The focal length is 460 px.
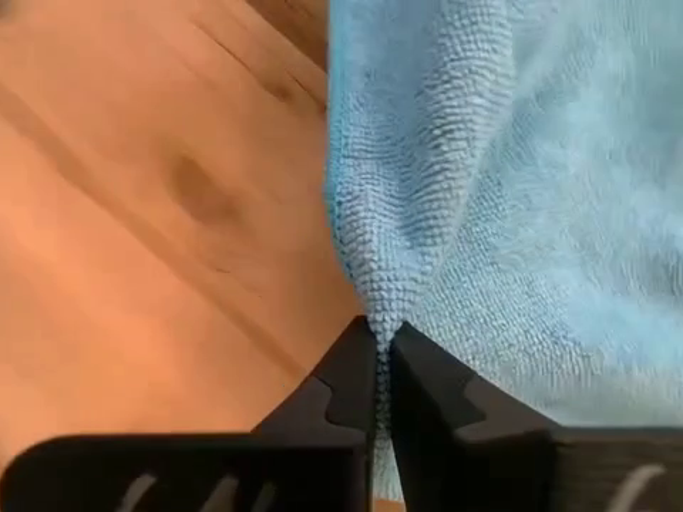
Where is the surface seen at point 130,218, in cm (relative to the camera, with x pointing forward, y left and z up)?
(18.4, 8.5, 1.5)

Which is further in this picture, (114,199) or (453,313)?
(114,199)

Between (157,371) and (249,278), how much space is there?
0.057m

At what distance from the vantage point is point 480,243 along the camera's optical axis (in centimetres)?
15.1

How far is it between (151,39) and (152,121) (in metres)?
0.031

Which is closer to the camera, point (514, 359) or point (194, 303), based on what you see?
point (514, 359)

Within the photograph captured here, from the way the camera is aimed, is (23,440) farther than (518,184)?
Yes

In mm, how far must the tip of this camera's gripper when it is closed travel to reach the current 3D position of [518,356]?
64

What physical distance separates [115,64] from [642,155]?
0.635 feet

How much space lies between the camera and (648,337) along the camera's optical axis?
0.151 m

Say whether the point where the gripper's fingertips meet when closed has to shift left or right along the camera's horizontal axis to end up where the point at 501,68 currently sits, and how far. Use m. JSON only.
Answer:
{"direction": "right", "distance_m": 0.032}

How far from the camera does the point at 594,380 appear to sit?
15.0cm

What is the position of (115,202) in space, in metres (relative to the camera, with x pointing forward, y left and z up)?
(0.184, 0.091, 0.021)

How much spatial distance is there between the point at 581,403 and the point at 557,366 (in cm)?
1.5

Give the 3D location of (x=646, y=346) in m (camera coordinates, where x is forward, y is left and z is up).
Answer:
(0.151, -0.100, -0.030)

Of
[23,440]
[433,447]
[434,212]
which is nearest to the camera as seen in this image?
[433,447]

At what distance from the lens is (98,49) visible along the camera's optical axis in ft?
0.586

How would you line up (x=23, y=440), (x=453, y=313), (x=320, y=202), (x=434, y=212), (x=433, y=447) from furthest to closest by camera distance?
(x=23, y=440) → (x=320, y=202) → (x=453, y=313) → (x=434, y=212) → (x=433, y=447)

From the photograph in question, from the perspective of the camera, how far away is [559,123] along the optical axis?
0.493 feet

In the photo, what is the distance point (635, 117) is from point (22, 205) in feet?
0.770

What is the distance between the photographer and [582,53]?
148 mm

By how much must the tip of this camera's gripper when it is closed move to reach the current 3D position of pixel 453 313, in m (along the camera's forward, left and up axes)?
(0.040, -0.026, 0.000)

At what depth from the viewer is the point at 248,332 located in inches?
7.11

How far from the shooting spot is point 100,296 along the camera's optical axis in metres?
0.189

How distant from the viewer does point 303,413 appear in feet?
0.206

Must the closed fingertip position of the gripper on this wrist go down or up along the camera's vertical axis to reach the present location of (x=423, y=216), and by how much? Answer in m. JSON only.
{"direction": "up", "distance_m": 0.029}

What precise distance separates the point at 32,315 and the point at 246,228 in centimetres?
10.5
